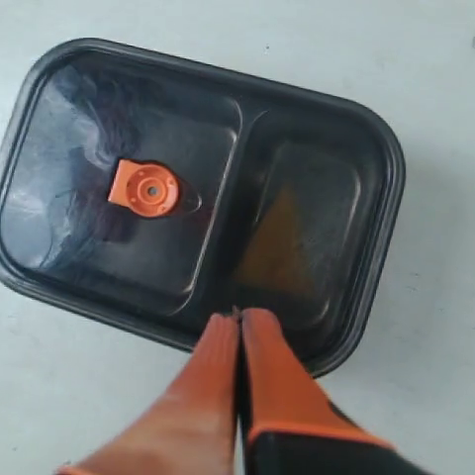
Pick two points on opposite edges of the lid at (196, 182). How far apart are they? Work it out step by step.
Physical span ≈ 14.9 cm
Endpoints: (157, 339), (225, 72)
Span in pixels = sqrt((225 - 157)^2 + (339 - 72)^2) = 276 px
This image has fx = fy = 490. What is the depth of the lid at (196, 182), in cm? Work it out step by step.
Distance = focal length * physical span / span in pixels = 490 * 14.9 / 276 = 26.5 cm
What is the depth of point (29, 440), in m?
0.33
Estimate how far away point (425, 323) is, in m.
0.30
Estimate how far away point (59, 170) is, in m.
0.28
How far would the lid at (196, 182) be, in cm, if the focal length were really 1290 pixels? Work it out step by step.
Distance = focal length * physical span / span in pixels = 1290 * 14.9 / 276 = 69.6 cm
